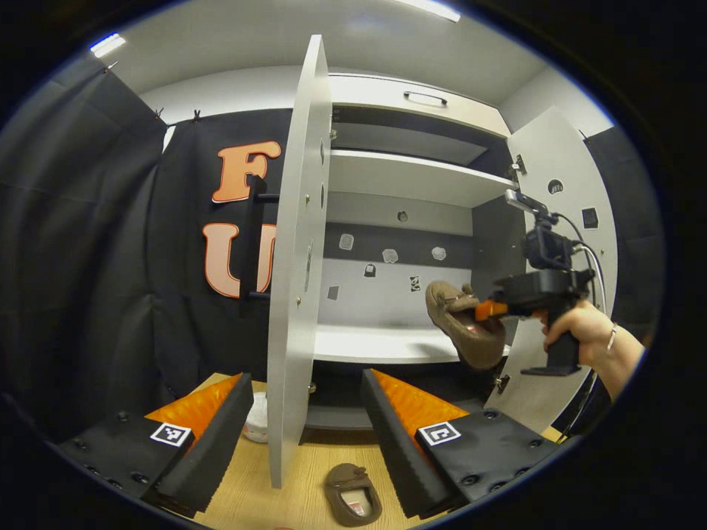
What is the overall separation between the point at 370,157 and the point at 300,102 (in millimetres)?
341

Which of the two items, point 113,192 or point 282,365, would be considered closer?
point 282,365

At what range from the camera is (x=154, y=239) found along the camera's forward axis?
737 millimetres

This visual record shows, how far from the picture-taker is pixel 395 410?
97mm

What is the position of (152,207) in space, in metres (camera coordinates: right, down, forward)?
(-0.863, -0.301, 0.725)

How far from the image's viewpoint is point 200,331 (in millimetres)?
874

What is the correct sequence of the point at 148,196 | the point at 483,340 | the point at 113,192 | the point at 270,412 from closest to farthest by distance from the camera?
the point at 270,412, the point at 483,340, the point at 113,192, the point at 148,196

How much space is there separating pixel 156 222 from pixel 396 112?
104.1 centimetres

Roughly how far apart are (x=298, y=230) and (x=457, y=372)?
0.812 meters

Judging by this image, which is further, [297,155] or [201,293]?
[201,293]

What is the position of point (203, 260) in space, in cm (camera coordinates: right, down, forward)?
(-63.9, -2.3, 86.5)

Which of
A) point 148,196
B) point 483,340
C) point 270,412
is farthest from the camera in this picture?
point 148,196

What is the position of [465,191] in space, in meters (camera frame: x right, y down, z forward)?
(0.354, -0.253, 0.639)

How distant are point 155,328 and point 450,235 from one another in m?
1.290

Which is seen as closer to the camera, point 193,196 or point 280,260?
point 280,260

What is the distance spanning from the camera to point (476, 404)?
0.484 meters

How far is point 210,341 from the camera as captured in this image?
2.888 ft

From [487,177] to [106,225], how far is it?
49.03 inches

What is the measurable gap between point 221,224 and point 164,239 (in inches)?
11.28

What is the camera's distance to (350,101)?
491 mm

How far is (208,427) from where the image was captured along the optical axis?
0.213 feet

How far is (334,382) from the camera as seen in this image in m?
0.630

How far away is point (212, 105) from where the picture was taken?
34.69 inches
